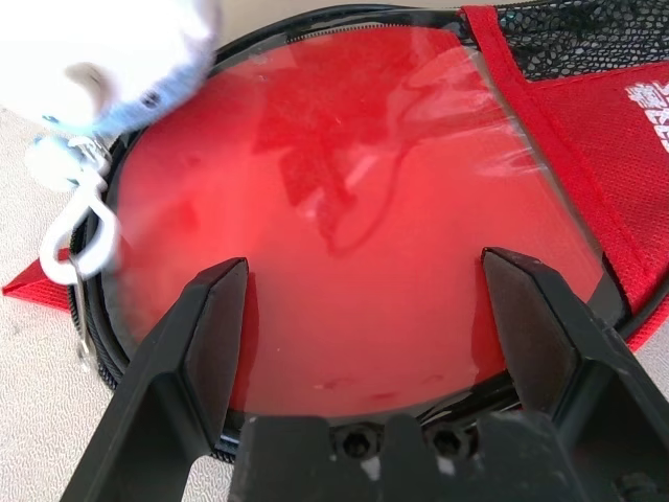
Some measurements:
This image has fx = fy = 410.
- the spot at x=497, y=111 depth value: 0.153m.
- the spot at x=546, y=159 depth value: 0.141m.
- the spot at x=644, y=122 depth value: 0.142m.
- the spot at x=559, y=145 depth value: 0.143m.
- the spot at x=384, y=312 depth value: 0.123m.
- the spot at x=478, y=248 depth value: 0.129m.
